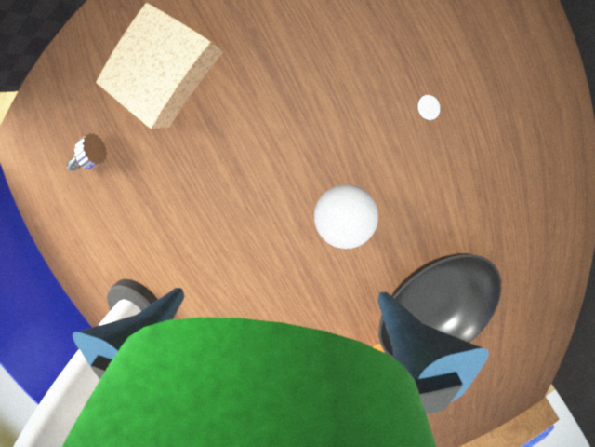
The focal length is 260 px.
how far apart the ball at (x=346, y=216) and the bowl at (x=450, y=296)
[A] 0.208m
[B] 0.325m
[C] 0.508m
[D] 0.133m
A
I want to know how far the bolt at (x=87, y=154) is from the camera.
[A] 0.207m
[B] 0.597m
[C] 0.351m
A
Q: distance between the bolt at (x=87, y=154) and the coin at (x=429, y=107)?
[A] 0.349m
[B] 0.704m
A
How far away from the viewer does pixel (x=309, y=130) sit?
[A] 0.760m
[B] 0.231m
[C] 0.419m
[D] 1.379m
B
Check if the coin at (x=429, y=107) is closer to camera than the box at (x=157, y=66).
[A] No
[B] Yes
A
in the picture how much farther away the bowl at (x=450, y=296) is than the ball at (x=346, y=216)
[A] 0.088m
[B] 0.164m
A
